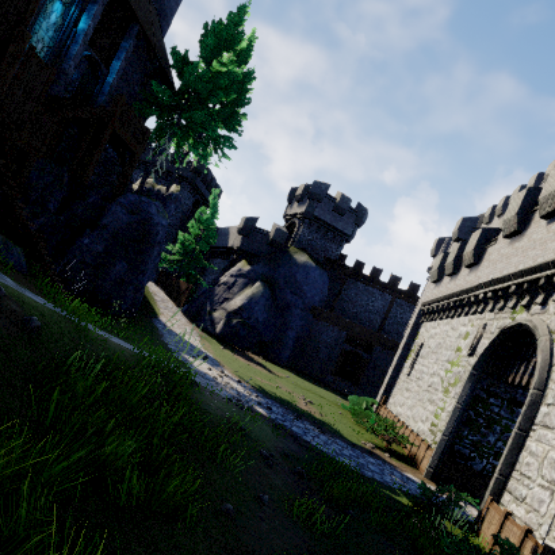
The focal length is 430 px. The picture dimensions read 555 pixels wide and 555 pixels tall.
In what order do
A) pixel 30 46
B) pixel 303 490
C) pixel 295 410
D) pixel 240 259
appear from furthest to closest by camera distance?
pixel 240 259
pixel 295 410
pixel 30 46
pixel 303 490

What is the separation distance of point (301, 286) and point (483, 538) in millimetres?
28425

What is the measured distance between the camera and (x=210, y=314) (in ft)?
121

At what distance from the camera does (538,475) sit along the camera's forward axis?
36.2 feet

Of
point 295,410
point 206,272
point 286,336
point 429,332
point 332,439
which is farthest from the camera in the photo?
point 206,272

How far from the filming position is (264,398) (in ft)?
58.9

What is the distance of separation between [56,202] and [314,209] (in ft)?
91.7

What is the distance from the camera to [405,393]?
1028 inches

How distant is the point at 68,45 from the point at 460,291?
21.5m

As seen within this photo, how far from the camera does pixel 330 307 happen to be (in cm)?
4557

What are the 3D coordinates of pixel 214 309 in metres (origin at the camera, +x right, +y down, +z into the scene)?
(-5.64, 2.90, 37.49)

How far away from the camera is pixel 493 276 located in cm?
1905

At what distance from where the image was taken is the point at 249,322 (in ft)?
117

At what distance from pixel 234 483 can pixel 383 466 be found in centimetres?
1062

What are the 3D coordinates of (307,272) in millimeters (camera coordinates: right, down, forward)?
(2607, -292, 39993)

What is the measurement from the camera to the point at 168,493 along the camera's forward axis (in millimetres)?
4538

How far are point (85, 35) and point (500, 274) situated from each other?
793 inches

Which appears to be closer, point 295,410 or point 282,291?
point 295,410

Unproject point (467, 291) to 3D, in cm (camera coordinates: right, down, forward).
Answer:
(908, 78, 2186)

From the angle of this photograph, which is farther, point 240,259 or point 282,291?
point 240,259

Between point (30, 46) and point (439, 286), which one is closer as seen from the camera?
point (30, 46)

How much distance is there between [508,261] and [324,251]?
26.7m

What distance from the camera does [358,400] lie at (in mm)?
26204
